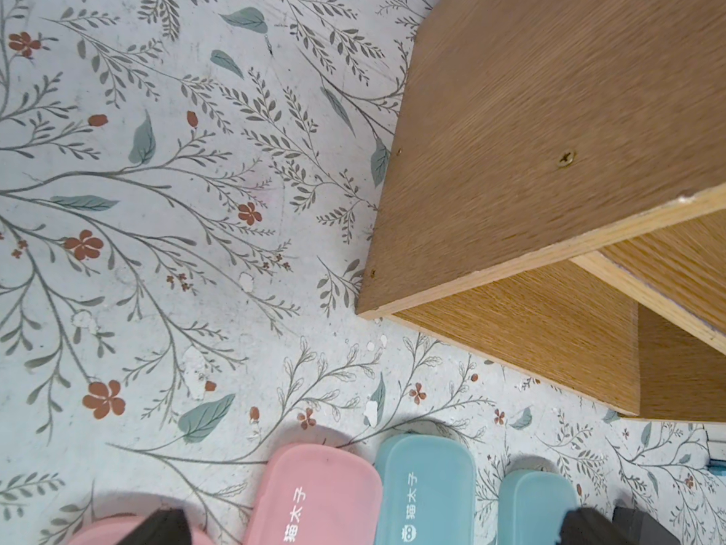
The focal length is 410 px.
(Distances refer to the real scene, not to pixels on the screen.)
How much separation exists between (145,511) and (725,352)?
29.8cm

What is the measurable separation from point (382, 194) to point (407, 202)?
0.048m

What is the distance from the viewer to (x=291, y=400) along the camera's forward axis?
254mm

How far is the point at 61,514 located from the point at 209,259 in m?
0.136

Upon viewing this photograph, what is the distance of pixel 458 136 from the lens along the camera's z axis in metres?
0.240

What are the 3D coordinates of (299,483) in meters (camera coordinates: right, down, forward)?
(-0.035, 0.110, 0.227)

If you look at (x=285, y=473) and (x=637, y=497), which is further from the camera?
(x=637, y=497)

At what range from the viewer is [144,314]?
230 mm

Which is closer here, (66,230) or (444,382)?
(66,230)

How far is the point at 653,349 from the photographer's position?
378 mm

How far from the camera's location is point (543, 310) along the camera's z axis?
34.0cm

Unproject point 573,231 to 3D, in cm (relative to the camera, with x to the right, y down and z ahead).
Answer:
(7.4, -1.3, 14.1)

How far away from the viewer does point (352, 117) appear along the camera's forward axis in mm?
322

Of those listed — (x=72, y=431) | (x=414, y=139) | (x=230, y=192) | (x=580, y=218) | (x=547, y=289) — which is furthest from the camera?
(x=547, y=289)

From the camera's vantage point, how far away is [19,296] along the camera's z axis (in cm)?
20.9

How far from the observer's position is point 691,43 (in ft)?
0.410

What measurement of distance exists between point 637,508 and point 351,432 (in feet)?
1.028

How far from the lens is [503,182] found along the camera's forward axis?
0.186m

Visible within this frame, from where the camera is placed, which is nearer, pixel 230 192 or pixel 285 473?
pixel 285 473

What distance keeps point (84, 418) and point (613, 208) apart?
0.806 ft

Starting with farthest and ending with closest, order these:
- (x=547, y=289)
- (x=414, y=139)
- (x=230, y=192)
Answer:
(x=547, y=289) > (x=414, y=139) > (x=230, y=192)

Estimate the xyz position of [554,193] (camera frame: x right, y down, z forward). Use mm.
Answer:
(73, -28, 155)

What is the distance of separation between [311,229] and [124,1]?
0.166 metres
